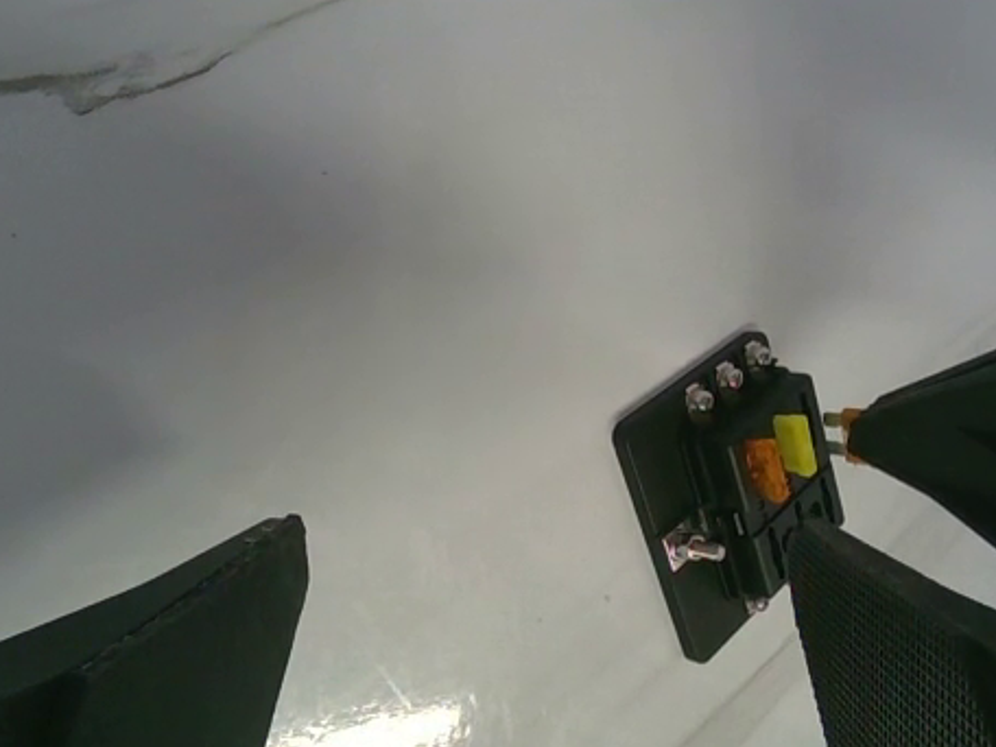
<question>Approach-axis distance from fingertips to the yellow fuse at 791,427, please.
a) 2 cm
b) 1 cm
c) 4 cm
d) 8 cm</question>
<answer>d</answer>
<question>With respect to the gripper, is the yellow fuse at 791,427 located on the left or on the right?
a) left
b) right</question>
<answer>b</answer>
